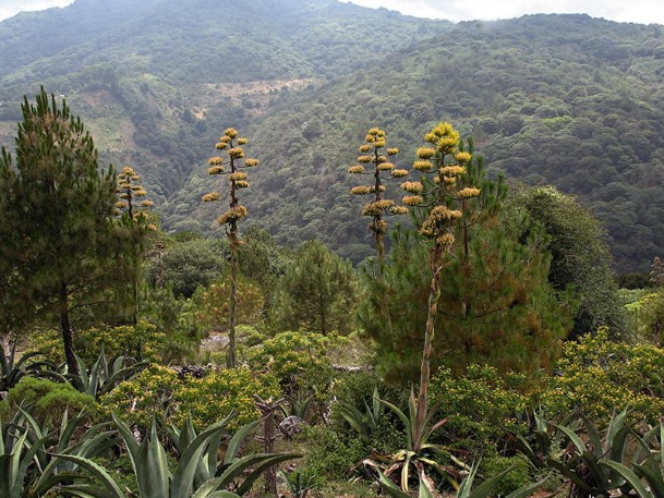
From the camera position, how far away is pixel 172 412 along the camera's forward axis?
8091 millimetres

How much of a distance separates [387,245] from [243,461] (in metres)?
69.1

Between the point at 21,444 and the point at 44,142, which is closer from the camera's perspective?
the point at 21,444

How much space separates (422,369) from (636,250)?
59.0 metres

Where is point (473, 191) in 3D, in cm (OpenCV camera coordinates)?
(182, -74, 709)

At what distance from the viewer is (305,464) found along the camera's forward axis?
750 cm

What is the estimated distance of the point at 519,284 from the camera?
866 cm

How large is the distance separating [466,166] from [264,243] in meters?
32.7

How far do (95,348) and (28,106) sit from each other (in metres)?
4.85

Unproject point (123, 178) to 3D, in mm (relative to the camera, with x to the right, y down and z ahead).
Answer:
(-5030, -1712, 13271)

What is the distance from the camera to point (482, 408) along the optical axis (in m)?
7.29

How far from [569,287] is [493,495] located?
5.31m

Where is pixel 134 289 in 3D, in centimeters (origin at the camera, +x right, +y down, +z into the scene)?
(-440, 90, 1229)

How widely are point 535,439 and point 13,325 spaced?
9212 millimetres

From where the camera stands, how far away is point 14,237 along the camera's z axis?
33.3 ft

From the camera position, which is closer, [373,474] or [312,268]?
[373,474]

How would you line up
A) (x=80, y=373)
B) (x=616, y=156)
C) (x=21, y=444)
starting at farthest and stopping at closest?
(x=616, y=156)
(x=80, y=373)
(x=21, y=444)

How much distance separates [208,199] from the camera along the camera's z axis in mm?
13288

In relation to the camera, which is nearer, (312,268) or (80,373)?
(80,373)

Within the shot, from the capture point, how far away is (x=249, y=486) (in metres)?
4.71

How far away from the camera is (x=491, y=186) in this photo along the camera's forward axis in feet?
30.3

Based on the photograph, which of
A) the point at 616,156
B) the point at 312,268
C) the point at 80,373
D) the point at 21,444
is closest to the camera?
the point at 21,444

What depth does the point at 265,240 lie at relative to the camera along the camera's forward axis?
42.1 m
